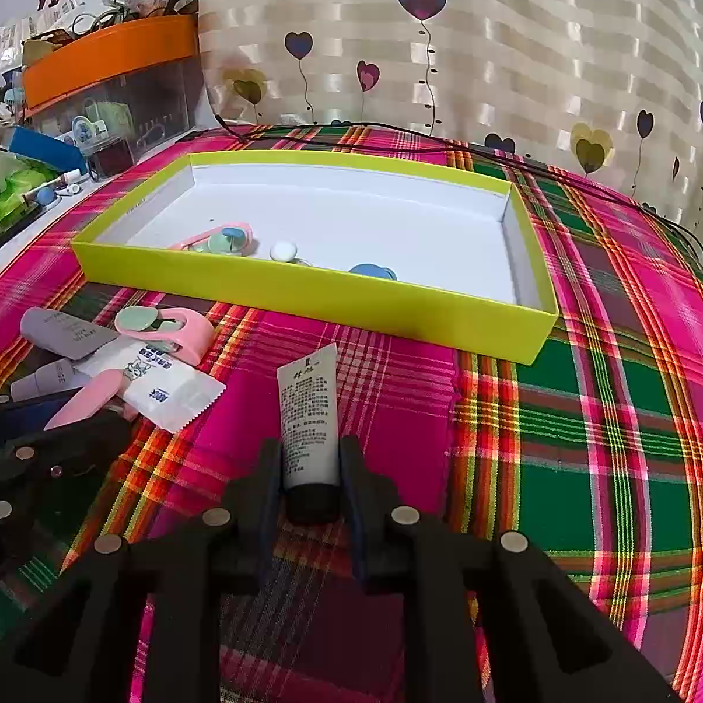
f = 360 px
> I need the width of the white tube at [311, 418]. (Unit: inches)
0.8
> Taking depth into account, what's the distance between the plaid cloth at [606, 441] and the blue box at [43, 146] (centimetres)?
65.5
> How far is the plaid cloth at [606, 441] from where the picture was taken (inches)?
4.7
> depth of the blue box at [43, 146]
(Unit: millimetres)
339
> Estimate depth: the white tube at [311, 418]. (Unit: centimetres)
12.4
